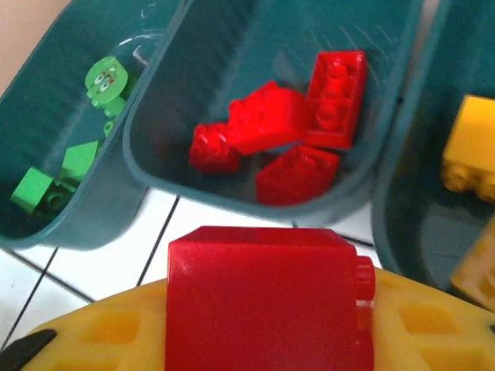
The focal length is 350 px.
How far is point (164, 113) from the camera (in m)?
0.25
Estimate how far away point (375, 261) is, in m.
0.20
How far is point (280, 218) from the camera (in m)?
0.16
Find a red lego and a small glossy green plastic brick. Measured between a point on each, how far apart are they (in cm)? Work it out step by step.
Red lego: at (264, 300), depth ≈ 6.4 cm
Small glossy green plastic brick: at (35, 183), depth ≈ 29.0 cm
Difference in the image plane ≈ 18.9 cm
Depth difference = 29.0 - 6.4 = 22.6 cm
Distance = sqrt(difference in the image plane^2 + depth difference^2) = sqrt(18.9^2 + 22.6^2) = 29.5 cm
